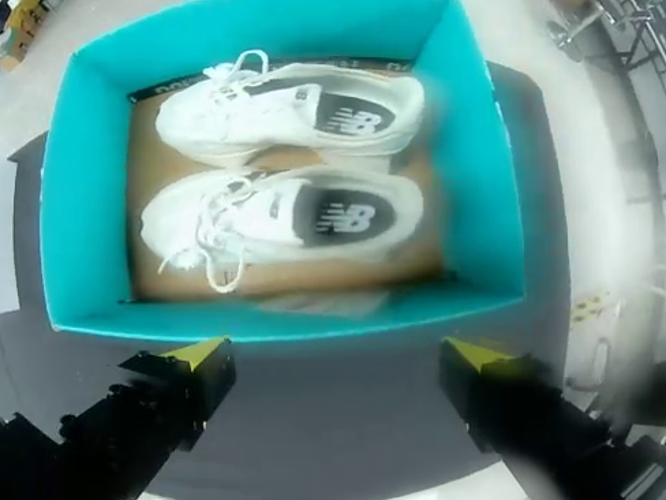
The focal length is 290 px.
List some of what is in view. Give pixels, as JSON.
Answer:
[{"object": "teal shoebox", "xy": [83, 201]}]

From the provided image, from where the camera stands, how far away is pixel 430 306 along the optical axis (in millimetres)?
206

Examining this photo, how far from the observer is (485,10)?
1.076 metres

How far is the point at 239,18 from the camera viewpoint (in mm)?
199

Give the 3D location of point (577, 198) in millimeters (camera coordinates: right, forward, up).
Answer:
(1355, 1148, 268)

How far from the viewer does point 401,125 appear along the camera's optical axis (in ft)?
0.718

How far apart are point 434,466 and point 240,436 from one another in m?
0.307

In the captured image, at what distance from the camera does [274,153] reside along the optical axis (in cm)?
31.4

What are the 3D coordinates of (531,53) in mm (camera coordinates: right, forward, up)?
(1176, 1102, 1151)

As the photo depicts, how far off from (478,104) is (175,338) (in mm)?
294

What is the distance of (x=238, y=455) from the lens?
13.04 inches

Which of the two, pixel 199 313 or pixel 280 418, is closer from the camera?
pixel 199 313

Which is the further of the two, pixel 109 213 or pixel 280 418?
pixel 280 418

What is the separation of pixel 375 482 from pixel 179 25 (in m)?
0.646

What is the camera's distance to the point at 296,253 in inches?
8.98

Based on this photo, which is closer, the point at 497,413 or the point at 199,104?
the point at 497,413

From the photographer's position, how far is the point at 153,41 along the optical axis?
0.195 metres

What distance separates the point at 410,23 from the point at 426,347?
1.247ft
